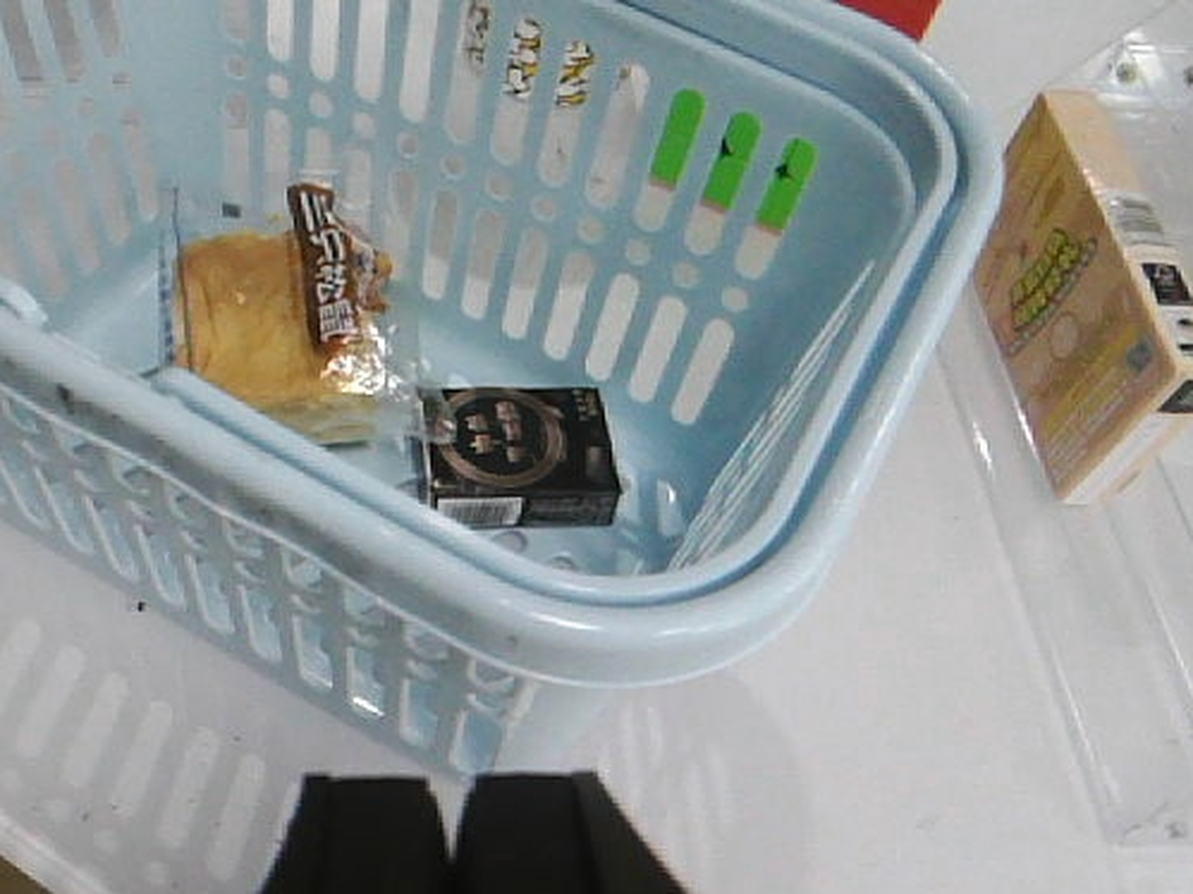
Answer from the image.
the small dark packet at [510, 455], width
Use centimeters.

7.1 centimetres

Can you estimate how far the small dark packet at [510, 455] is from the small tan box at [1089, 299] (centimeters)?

23.5 centimetres

